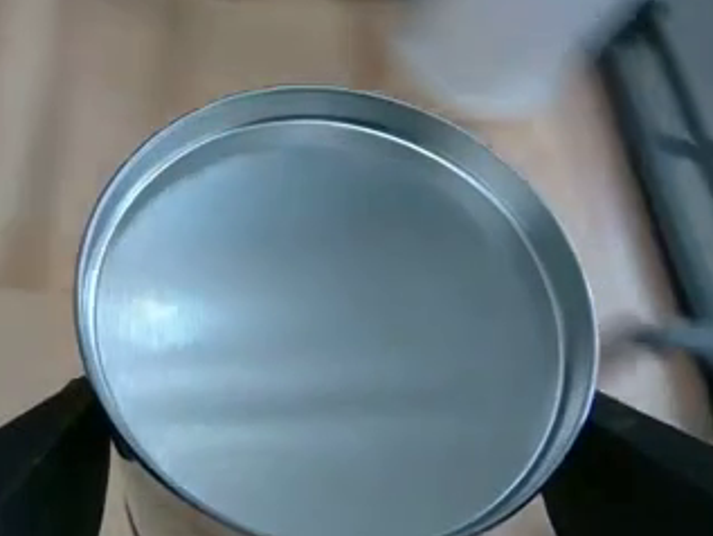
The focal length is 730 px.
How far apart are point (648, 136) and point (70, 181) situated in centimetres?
42.5

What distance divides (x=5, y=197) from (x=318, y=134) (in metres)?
0.353

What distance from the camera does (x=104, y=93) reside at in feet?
1.494

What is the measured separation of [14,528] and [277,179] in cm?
5.3

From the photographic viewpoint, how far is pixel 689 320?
1.698 feet

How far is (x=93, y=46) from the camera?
47.1 centimetres

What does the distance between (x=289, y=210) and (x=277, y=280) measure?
0.011m

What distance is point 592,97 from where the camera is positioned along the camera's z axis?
609 mm

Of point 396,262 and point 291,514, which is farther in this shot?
point 396,262

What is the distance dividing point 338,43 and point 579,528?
0.492 metres

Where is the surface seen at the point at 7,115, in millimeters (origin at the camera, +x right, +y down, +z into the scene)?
(-208, -91, 424)

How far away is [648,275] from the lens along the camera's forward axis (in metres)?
0.530

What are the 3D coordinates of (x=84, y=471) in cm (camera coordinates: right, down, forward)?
(-3.4, 2.5, 8.7)

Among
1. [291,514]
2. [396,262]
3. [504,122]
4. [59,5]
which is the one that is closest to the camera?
[291,514]

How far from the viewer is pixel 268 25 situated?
533 mm

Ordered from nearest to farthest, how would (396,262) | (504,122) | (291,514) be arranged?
(291,514), (396,262), (504,122)

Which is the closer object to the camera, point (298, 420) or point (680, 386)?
point (298, 420)

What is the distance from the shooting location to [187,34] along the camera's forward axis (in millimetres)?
503

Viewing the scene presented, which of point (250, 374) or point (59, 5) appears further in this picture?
point (59, 5)

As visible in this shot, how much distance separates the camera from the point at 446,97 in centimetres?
53.7

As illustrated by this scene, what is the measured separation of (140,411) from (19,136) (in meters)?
0.397

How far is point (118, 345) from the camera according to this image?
0.080 metres

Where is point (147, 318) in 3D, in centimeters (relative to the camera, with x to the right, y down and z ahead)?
(-2.4, 0.6, 8.2)
